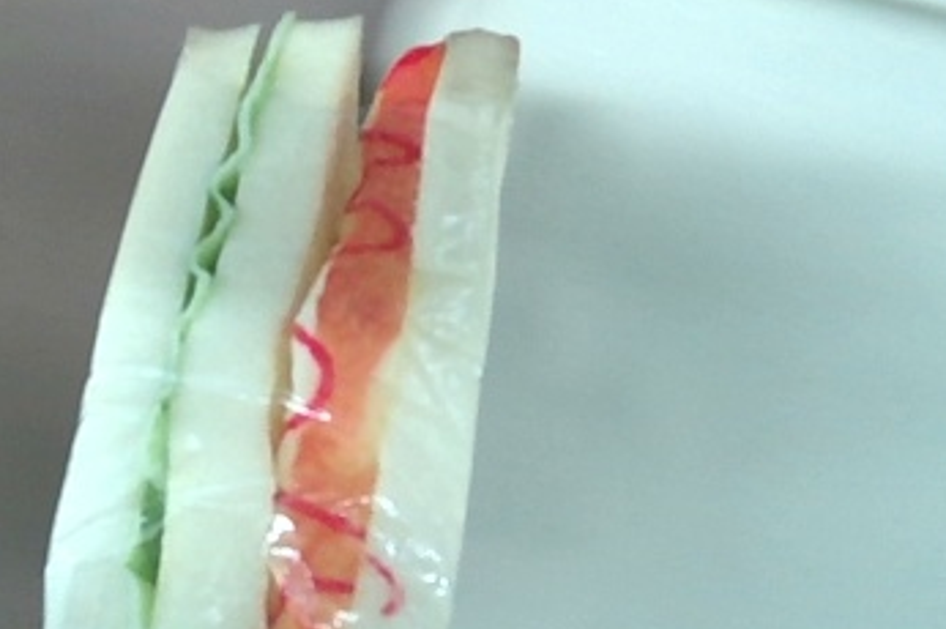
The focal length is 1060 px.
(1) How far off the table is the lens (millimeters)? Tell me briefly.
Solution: The lens's height over the table is 246 mm.
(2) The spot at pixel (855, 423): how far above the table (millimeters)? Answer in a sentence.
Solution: Measured up from the table, the spot at pixel (855, 423) is at 0 mm.
